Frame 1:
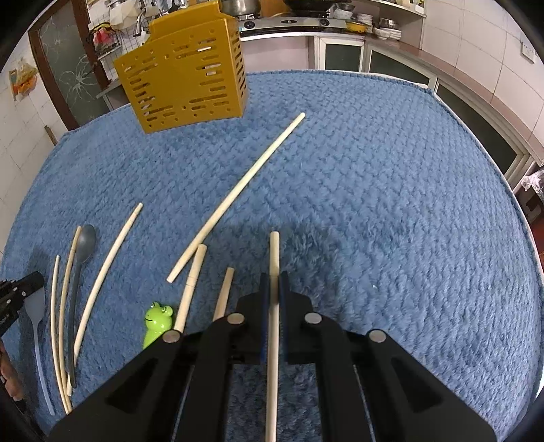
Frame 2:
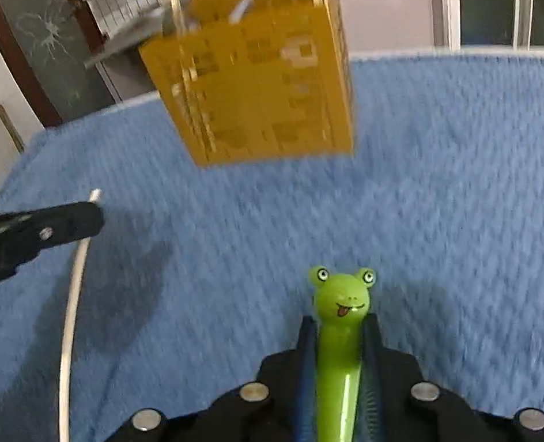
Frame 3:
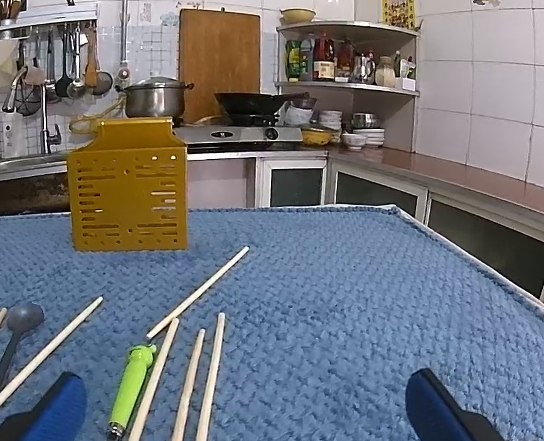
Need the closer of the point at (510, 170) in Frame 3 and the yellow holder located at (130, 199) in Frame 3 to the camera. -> The yellow holder located at (130, 199) in Frame 3 is closest.
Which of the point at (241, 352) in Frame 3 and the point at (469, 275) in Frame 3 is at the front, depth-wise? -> The point at (241, 352) in Frame 3, by the look of it.
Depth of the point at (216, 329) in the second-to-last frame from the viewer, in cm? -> 22 cm from the camera.
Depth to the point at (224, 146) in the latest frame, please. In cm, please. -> About 145 cm.
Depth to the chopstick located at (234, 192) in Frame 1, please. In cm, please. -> The depth is 16 cm.
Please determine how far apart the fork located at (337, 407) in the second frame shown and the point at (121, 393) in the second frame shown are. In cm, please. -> 17 cm or so.
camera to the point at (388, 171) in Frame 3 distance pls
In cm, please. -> The point at (388, 171) in Frame 3 sits about 128 cm away.
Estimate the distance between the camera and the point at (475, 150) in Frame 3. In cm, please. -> Depth: 154 cm.
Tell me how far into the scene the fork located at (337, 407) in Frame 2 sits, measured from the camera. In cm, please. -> Depth: 11 cm.
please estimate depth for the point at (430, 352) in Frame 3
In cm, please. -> Maybe 29 cm.
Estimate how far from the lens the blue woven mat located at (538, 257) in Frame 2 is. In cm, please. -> I'd estimate 17 cm.
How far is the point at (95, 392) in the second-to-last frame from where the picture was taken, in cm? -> The camera is 21 cm from the point at (95, 392) in the second-to-last frame.
